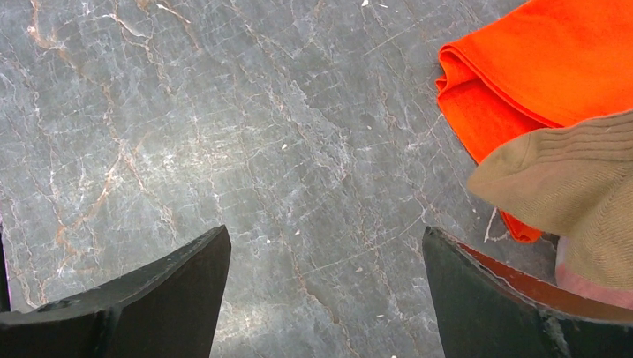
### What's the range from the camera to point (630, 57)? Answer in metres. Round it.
around 0.30 m

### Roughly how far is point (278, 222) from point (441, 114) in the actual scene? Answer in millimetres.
around 172 mm

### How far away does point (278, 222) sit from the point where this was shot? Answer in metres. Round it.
around 0.31 m

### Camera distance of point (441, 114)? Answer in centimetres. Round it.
around 34 cm

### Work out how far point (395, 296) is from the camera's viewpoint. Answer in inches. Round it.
around 12 in

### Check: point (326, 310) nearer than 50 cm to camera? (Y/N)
Y

